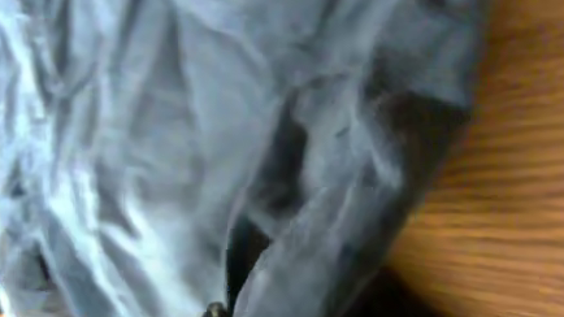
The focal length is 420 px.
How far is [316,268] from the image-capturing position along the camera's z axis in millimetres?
118

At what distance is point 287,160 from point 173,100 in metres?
0.063

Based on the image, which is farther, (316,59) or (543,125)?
(316,59)

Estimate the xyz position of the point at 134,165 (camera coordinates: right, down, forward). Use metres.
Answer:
(-0.071, 0.003, 0.197)

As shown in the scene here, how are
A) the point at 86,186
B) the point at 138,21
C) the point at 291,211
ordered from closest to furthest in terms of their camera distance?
1. the point at 291,211
2. the point at 138,21
3. the point at 86,186

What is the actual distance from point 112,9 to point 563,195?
0.609 ft

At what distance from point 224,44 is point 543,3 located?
0.098 metres

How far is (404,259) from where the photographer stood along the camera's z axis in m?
0.135

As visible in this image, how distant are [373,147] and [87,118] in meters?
0.162

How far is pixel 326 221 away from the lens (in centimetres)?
12.4

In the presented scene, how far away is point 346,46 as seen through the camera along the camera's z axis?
5.03 inches

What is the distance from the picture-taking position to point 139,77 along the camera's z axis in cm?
18.7

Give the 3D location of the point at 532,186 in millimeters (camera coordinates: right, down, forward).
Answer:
(60, 7, 106)

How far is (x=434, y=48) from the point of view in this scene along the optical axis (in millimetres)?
112

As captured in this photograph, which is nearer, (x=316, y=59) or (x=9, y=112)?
(x=316, y=59)

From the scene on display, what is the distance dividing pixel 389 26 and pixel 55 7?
0.202 m

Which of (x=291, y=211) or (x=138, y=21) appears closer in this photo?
(x=291, y=211)

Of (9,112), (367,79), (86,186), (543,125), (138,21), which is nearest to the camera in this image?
(543,125)

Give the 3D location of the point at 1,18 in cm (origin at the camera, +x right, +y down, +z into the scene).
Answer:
(-20.2, -10.1, 28.7)

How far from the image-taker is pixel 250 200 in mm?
155

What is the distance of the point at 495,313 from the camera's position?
0.120m

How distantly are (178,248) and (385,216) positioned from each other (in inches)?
4.07

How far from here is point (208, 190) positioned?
0.173 metres
